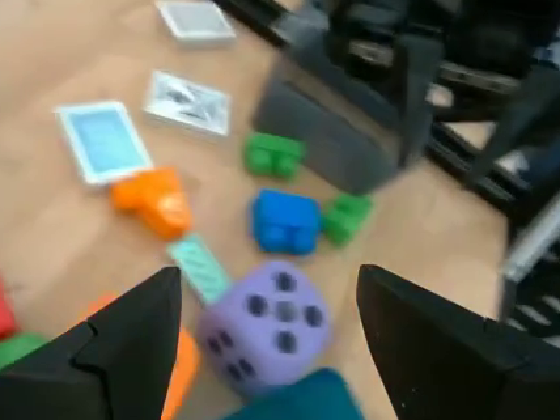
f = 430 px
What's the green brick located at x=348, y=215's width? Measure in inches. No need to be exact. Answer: 2 in
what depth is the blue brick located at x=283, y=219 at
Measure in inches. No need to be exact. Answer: 17 in
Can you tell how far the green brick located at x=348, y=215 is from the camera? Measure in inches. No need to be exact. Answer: 18 in
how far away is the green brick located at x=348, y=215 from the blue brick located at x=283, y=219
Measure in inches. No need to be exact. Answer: 3 in
